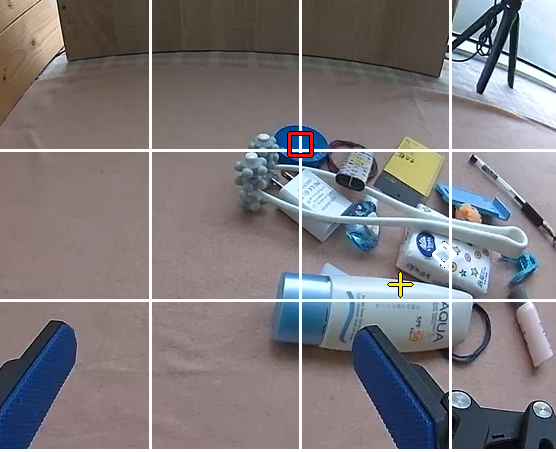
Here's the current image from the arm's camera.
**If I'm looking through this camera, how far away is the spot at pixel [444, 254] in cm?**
Approx. 23.3 cm.

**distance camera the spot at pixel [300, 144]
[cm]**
Approx. 29.8 cm.

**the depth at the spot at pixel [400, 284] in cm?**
Approx. 21.0 cm.

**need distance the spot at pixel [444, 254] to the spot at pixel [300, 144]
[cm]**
Approx. 15.3 cm.

